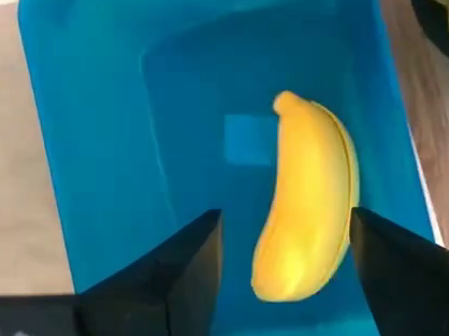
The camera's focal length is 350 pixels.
- If you want to line up with the blue tupperware at <101, 130>, is it a left or a right move?
= left
- How far am I from the yellow banana at <307, 200>, measured at the fingertips? Answer in centimeters. Leave out the unit.
= 3.3
- vertical offset, wrist-cam image, gripper line to the blue tupperware at <101, 130>
Answer in centimeters.
= up: 1.5
